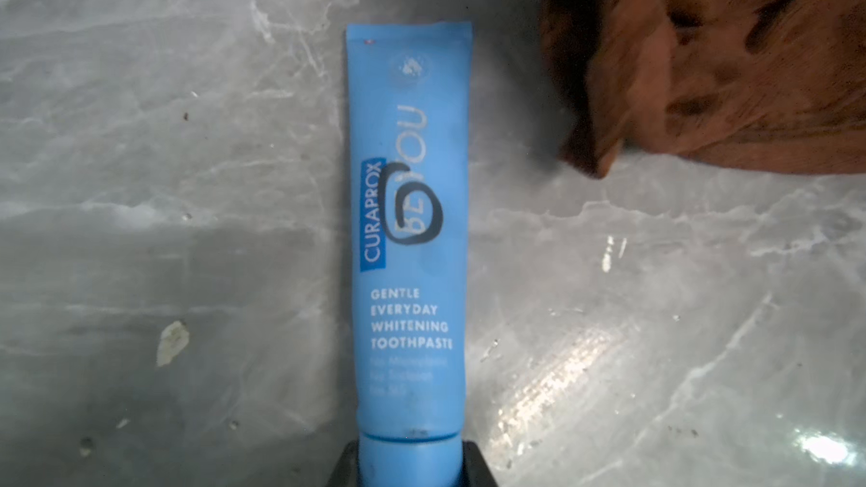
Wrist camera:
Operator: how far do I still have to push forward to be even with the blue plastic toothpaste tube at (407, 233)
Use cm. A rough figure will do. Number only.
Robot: 2
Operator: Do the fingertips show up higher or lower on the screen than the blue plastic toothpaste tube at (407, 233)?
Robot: Lower.
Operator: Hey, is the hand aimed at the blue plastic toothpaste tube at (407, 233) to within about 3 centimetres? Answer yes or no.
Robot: No.
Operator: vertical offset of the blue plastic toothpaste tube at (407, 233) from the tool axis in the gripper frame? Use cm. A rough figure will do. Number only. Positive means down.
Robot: -6
